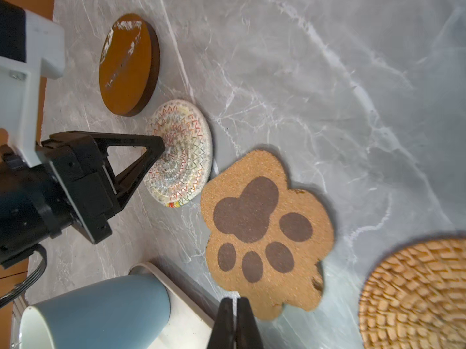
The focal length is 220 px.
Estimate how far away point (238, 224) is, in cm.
18.9
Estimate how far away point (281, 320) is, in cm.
17.6
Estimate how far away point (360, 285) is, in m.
0.15
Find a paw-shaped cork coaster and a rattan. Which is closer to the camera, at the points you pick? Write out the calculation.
Paw-shaped cork coaster: pixel (269, 223), depth ≈ 17.4 cm
Rattan: pixel (460, 301), depth ≈ 11.8 cm
Comparison: 11.8 < 17.4
Answer: rattan
